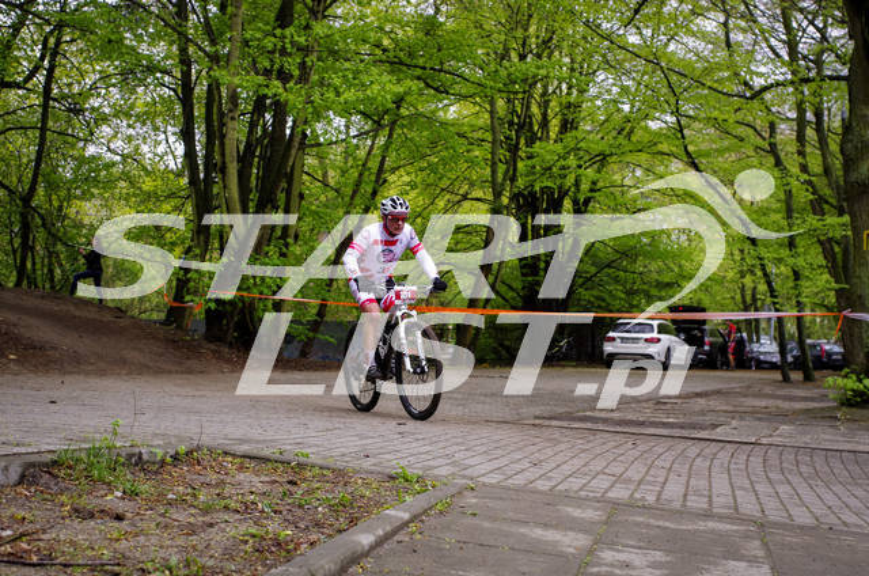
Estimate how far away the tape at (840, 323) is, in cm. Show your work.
Edge pixels: (845, 309), (834, 339)
Actual span ~ 40.3 cm
Apparent span = sqrt((845 - 834)**2 + (339 - 309)**2) = 32 px
Focal length ~ 1250 px
Distance = focal length * actual span / apparent span = 1250 * 40.3 / 32 = 1574.2 cm
